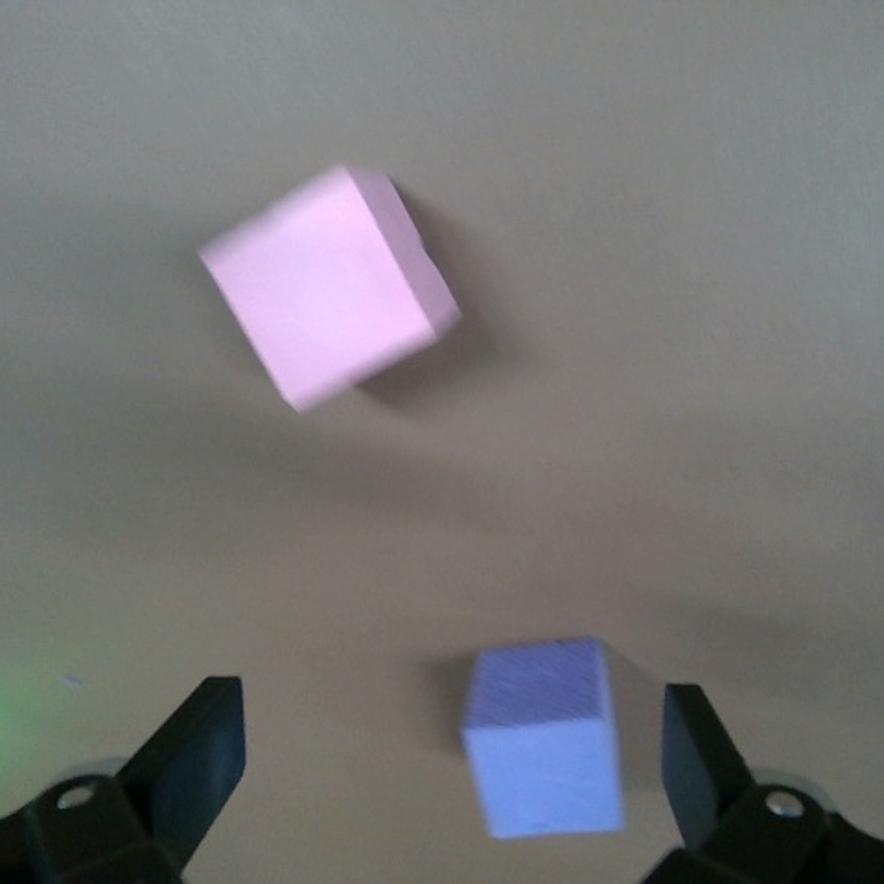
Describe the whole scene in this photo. Two cubes, one pink and one blue, rest on a plain greyish-brown surface. The blue one is near the bottom, between two black gripper fingers, while the pink one sits tilted in the upper left. Soft shadows fall across the surface.
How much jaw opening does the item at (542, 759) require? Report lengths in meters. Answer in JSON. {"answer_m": 0.062}
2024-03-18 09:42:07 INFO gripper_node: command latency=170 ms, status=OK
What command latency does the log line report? 170 ms
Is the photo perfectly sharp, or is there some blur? Some blur
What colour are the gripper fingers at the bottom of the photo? Black
